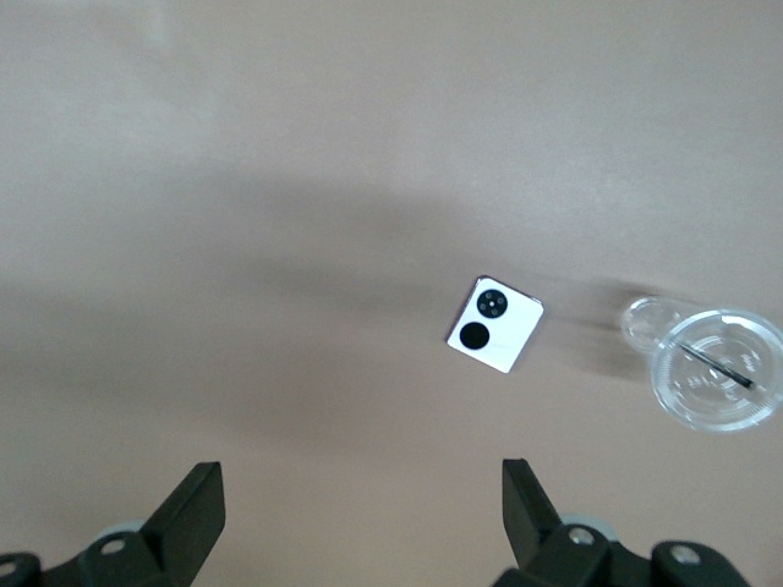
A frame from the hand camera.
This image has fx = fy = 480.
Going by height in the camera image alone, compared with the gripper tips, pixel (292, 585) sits lower.
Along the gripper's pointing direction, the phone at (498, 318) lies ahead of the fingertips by 0.348m.
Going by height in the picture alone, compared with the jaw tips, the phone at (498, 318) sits higher.
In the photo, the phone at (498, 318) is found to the right of the gripper.
